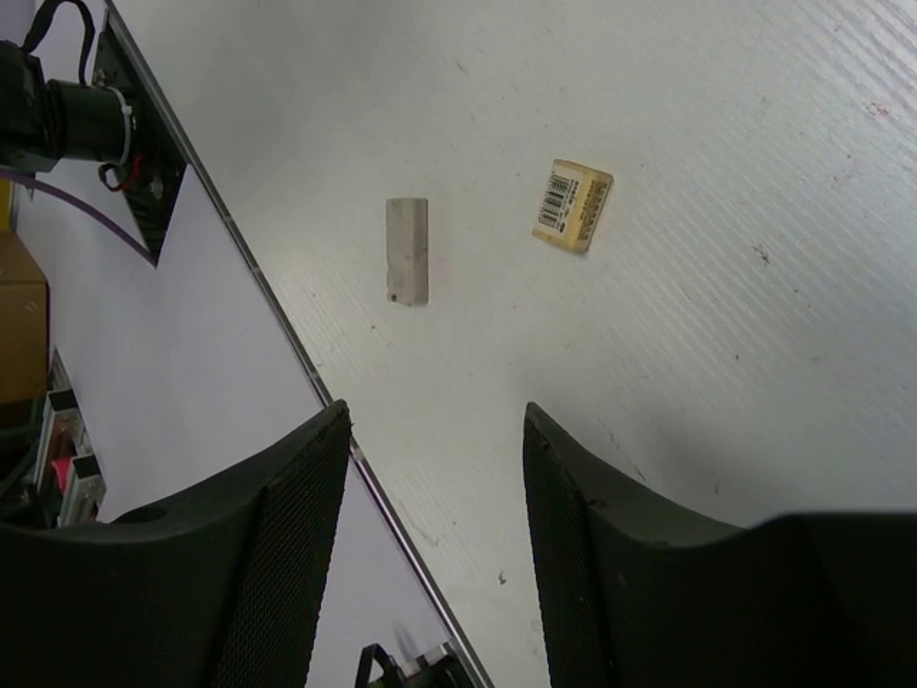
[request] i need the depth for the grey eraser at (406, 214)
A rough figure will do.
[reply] 11 inches, roughly.
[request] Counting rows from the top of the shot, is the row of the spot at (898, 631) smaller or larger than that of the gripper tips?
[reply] The row number is larger for the spot at (898, 631).
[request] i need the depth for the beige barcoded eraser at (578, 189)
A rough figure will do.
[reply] 9 inches, roughly.
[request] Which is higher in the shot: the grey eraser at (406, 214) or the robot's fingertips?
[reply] The grey eraser at (406, 214) is higher in the shot.
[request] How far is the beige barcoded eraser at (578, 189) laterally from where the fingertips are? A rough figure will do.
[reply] For the beige barcoded eraser at (578, 189): 2 inches right.
